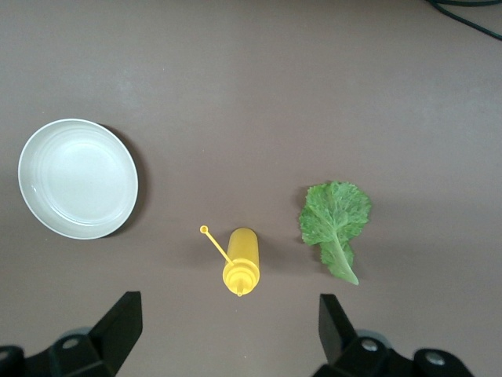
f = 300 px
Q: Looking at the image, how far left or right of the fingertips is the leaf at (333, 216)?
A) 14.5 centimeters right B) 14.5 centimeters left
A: A
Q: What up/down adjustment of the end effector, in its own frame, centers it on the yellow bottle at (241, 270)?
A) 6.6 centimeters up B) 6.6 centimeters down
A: B
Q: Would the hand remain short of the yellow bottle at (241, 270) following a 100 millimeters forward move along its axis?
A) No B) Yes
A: B
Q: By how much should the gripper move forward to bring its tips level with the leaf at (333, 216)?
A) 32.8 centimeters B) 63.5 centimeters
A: A
